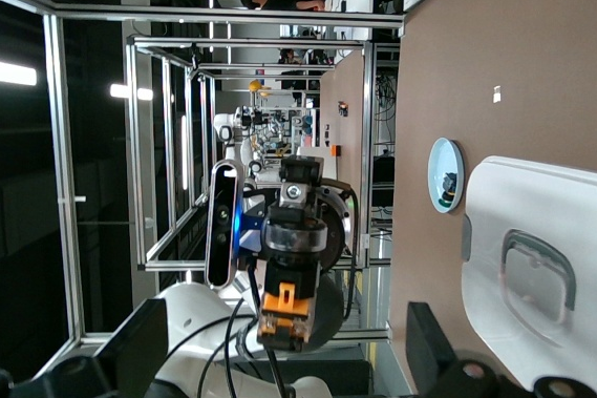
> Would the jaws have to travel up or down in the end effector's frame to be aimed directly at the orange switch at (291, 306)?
down
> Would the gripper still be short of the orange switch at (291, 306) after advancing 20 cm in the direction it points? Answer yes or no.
no
